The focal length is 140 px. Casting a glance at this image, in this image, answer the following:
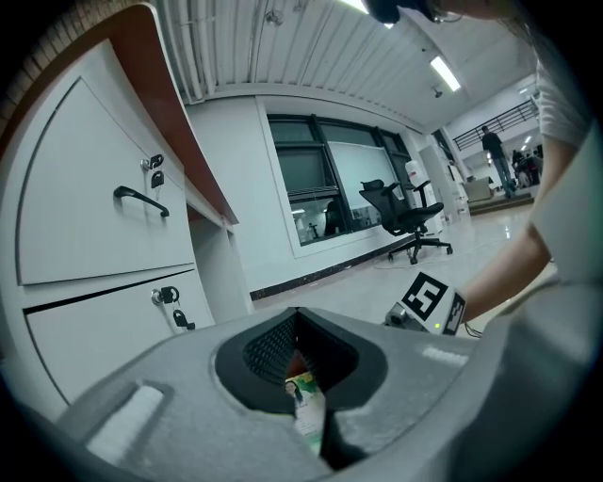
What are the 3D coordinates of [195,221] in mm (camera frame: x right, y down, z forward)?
(-591, -101, 728)

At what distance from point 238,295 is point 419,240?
5.581 ft

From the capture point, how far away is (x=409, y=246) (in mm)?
1275

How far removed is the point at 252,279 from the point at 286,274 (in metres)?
0.351

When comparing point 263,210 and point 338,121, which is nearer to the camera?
point 263,210

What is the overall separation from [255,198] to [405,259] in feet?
5.669

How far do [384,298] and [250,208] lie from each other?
4.578ft

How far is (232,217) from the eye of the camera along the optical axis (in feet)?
2.986

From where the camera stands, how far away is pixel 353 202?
216.0 centimetres

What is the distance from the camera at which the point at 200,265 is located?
71.2 cm

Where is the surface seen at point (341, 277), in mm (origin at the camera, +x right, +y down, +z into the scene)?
(460, 394, 1396)

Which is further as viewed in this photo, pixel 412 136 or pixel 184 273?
pixel 412 136

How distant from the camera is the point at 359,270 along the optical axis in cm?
144.5

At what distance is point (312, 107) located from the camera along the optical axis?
193.4 centimetres

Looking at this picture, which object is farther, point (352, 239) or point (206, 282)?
point (352, 239)

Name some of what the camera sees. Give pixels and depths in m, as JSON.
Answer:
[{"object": "office chair", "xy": [404, 217], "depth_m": 1.140}]

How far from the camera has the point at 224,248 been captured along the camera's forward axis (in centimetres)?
75.9

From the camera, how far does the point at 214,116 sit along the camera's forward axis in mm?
1374
